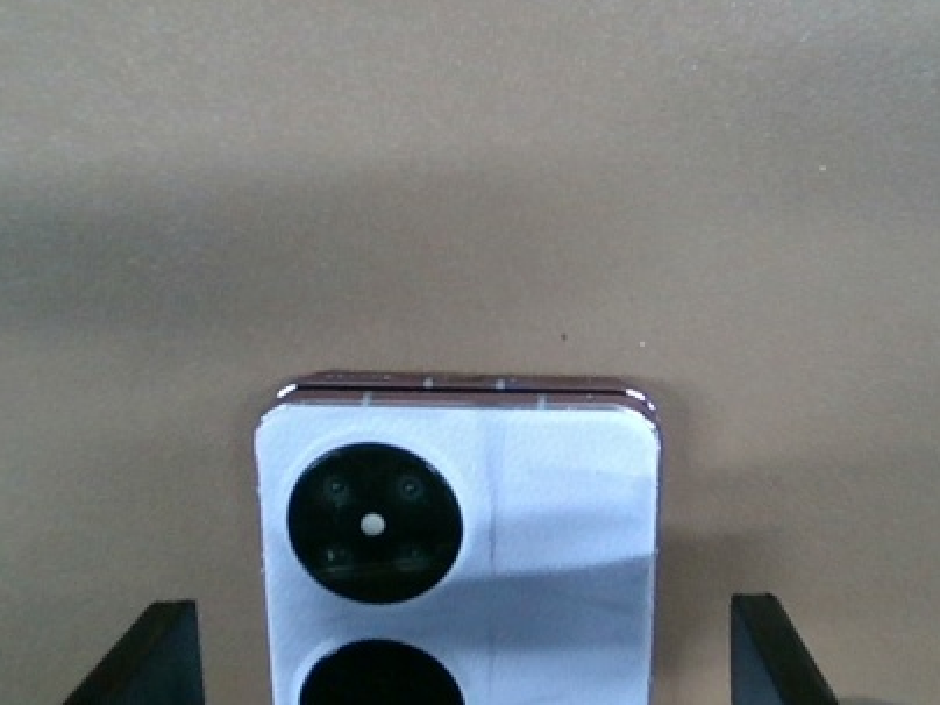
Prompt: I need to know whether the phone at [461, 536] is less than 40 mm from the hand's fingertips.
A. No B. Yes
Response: B

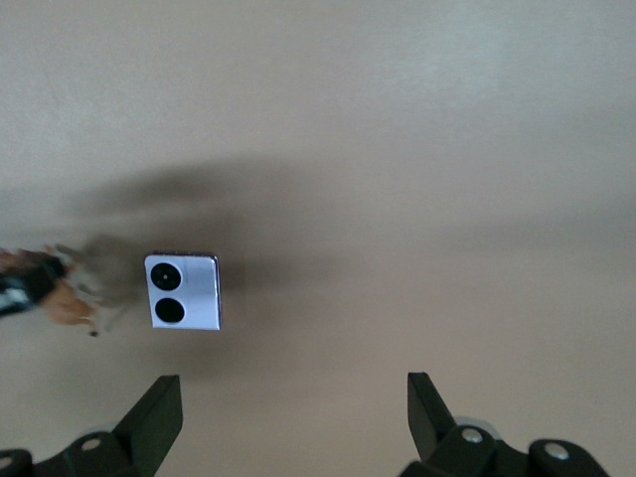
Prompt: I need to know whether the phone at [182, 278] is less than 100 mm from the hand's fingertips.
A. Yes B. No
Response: B

